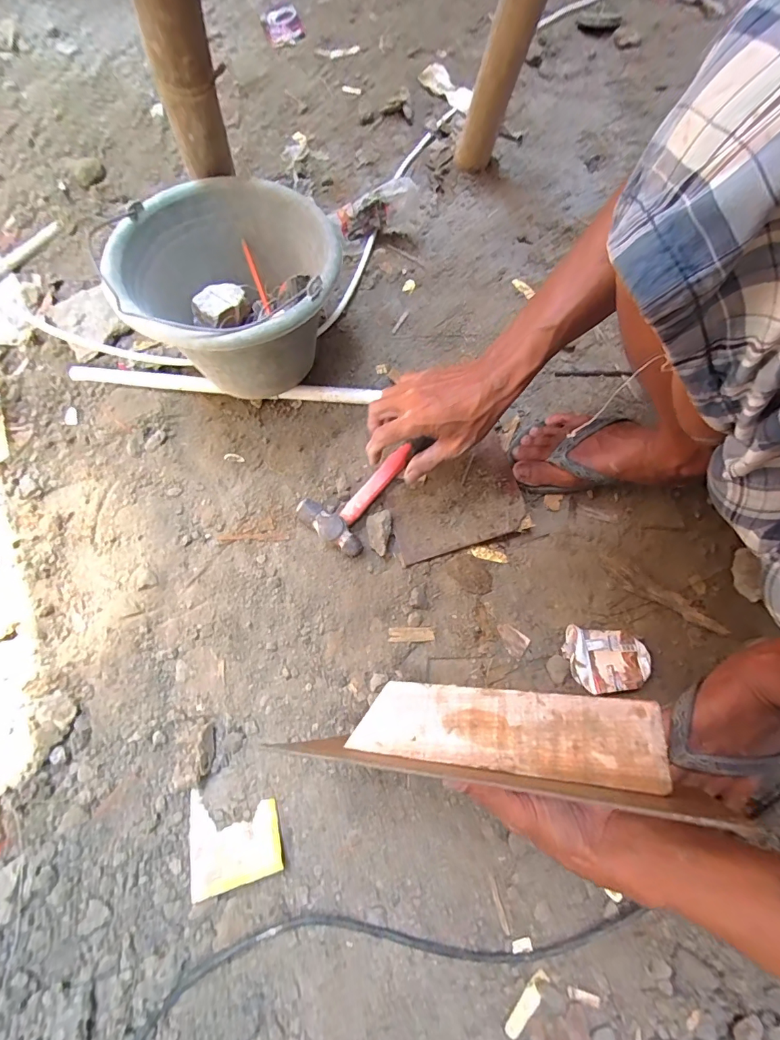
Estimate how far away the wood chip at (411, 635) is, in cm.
53.0
